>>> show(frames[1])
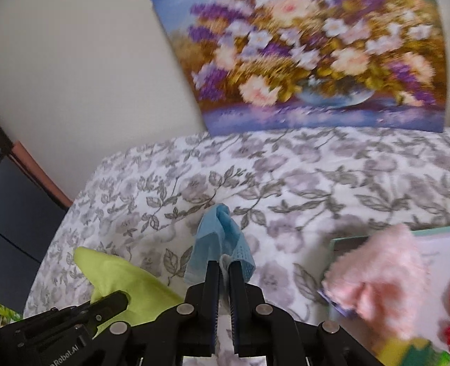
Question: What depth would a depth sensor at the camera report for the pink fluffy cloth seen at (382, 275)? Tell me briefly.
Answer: It's about 13.9 centimeters away.

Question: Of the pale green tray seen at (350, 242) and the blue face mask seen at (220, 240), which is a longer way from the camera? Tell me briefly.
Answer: The pale green tray is more distant.

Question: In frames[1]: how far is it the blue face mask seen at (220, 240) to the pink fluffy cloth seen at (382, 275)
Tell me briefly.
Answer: Somewhere around 14.9 centimeters.

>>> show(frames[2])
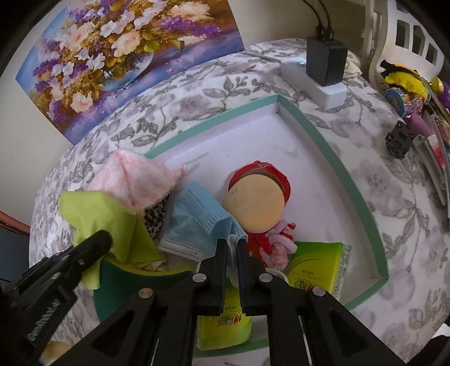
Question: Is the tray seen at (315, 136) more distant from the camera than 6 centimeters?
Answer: yep

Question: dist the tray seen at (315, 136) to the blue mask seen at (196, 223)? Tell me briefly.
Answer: Looks like 14.3 centimeters.

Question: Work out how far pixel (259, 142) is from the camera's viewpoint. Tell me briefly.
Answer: The depth is 19.1 centimeters.

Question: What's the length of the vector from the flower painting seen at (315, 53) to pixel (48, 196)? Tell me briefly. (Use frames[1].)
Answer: Estimated: 164.0 centimeters.

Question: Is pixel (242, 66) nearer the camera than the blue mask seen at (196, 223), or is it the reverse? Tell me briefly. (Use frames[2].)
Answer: The blue mask seen at (196, 223) sits closer.

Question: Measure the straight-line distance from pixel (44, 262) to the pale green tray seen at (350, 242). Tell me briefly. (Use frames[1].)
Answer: Somewhere around 79.6 centimeters.

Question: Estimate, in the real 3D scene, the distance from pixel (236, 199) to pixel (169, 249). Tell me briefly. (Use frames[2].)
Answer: Straight line: 7.5 centimeters.

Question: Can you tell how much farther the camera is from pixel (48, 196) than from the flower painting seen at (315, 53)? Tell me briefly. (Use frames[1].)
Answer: The gap is 80.2 centimeters.

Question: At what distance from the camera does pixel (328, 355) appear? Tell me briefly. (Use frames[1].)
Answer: It's about 4.8 centimeters away.

